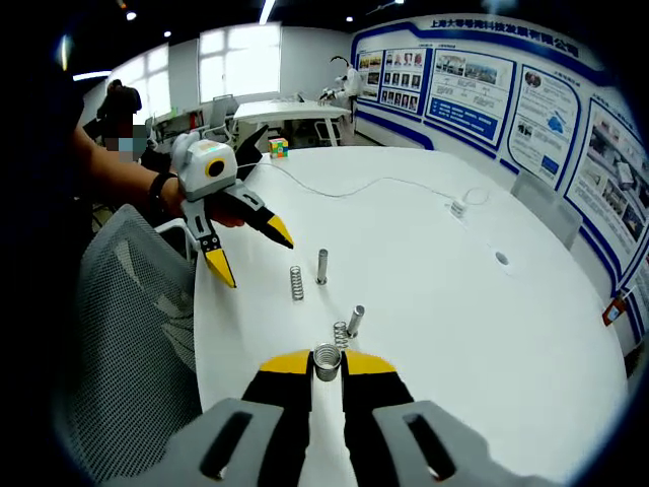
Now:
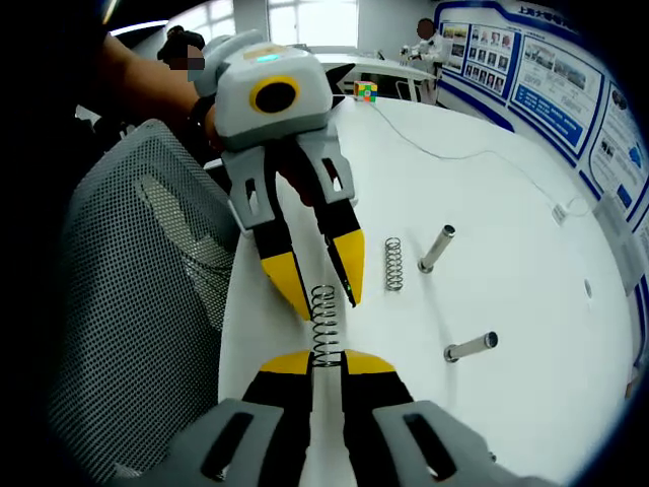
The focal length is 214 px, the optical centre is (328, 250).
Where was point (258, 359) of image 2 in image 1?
[219, 358]
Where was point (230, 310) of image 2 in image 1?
[196, 332]
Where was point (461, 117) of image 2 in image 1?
[363, 151]
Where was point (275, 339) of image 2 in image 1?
[228, 343]
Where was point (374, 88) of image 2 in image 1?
[286, 144]
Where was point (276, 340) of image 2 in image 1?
[228, 344]
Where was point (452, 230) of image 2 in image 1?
[326, 252]
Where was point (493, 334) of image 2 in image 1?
[358, 307]
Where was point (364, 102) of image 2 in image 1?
[277, 159]
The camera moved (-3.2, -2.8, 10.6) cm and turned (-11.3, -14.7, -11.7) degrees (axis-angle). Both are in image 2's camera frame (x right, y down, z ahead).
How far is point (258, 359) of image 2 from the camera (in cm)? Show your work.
In image 1: (219, 358)
Lens distortion: too large to triangulate
Depth by eye: about 15.2 cm
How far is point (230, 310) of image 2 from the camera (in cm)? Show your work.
In image 1: (196, 332)
Lens distortion: too large to triangulate
Depth by eye: about 17.5 cm
